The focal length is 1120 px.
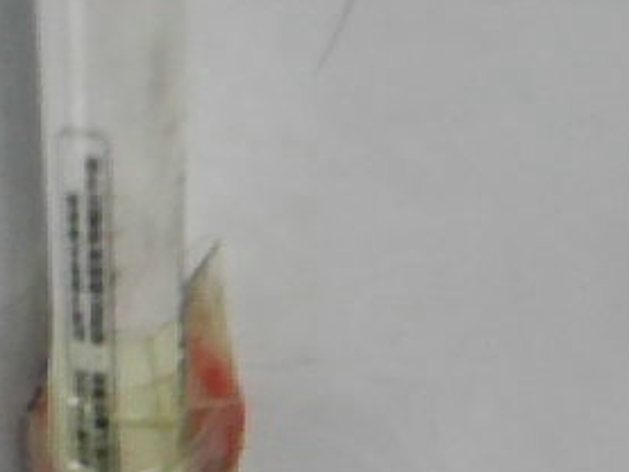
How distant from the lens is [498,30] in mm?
158

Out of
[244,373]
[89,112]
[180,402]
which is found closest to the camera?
[89,112]

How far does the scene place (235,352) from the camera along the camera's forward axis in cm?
15.9

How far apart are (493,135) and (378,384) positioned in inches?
1.60

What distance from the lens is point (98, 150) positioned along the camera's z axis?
0.387 ft

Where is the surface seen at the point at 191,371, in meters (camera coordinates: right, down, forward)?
(-0.016, 0.018, 0.148)

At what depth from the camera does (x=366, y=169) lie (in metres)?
0.16

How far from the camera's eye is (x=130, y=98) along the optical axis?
0.385 feet

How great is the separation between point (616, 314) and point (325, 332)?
1.94 inches

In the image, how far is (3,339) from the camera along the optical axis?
0.15 m

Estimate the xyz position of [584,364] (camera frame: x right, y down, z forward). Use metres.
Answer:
(0.043, 0.021, 0.182)

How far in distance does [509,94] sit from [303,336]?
1.78 inches

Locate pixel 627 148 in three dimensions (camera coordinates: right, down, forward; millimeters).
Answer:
(46, -13, 172)

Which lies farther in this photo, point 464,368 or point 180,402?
point 464,368

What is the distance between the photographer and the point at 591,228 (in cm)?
17.4

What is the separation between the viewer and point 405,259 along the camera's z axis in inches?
6.48

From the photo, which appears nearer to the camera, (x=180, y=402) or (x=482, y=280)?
(x=180, y=402)

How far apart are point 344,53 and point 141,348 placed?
0.05 meters

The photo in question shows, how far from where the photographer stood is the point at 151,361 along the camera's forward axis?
0.13 m

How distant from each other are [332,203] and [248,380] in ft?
0.09

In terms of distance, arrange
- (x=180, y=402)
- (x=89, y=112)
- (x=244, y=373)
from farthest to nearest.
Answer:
1. (x=244, y=373)
2. (x=180, y=402)
3. (x=89, y=112)

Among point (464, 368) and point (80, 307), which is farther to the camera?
point (464, 368)
